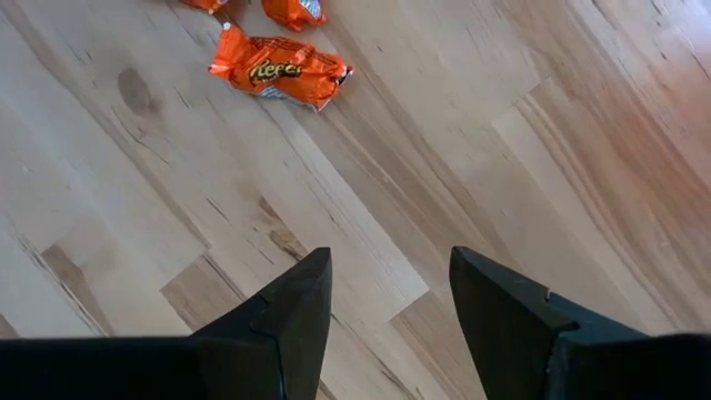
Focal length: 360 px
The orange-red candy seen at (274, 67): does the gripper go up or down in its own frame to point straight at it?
up
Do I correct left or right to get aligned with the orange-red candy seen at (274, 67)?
left
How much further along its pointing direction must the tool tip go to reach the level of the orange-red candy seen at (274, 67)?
10.9 cm
